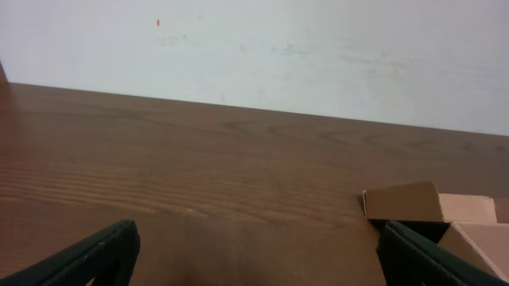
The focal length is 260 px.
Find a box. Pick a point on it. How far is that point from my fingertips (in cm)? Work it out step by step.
Where the fingertips would meet: at (253, 234), depth ≈ 9.5 cm
Box: at (412, 202), depth ≈ 26.5 cm
Ahead = object depth - fingertip depth = 26.5 - 9.5 = 17.0 cm
Right of the fingertips ≈ 16.2 cm
Down from the fingertips ≈ 2.7 cm
Distance = √(ahead² + right² + down²) = √(17.0² + 16.2² + 2.7²) = 23.6 cm
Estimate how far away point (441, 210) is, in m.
0.23
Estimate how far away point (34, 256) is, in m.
0.25
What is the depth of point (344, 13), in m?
0.50
